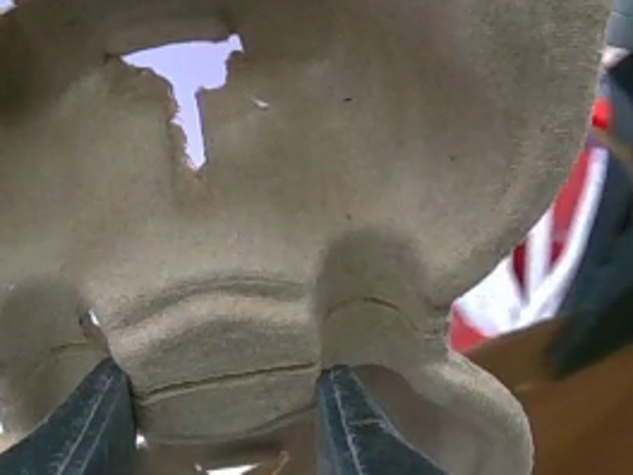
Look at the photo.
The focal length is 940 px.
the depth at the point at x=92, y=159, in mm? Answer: 141 mm
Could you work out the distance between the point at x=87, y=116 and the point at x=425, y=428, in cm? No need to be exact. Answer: 7 cm
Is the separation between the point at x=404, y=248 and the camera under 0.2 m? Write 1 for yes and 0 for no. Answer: 1
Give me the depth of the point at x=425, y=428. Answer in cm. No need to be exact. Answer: 15 cm
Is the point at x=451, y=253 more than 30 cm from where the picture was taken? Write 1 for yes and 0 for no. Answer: 0
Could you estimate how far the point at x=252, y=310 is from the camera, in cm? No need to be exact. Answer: 13 cm
